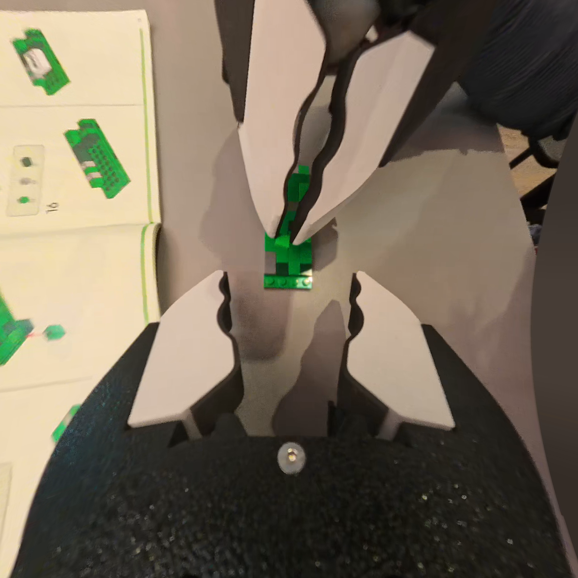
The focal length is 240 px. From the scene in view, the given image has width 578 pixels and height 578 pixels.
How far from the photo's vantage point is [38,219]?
15.2 centimetres

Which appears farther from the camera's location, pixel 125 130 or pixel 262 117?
pixel 125 130

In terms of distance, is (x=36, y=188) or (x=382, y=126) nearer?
(x=382, y=126)

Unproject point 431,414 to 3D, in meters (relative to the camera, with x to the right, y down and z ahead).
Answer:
(0.036, 0.032, 0.062)

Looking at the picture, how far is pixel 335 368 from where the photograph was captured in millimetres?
152

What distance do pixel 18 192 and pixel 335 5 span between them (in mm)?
206

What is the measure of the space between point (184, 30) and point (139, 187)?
166mm

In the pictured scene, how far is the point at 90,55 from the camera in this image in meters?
0.191

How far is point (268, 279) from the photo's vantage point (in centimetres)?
15.7

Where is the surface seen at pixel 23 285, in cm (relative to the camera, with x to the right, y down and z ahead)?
(-14.0, -0.2, 12.8)

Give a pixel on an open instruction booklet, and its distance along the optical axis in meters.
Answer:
[78, 187], 0.161 meters

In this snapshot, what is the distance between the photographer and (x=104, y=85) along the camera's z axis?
0.610 ft

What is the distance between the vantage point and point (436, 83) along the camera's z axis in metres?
0.094

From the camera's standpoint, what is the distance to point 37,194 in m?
0.156

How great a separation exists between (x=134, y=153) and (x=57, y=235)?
0.259 ft

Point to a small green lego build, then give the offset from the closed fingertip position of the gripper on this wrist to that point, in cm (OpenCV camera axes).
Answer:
[289,265], offset (0.0, -0.6, 1.7)

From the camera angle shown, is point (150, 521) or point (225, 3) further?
point (225, 3)

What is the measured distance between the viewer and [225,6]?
79 mm

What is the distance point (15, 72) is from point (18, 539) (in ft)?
0.963
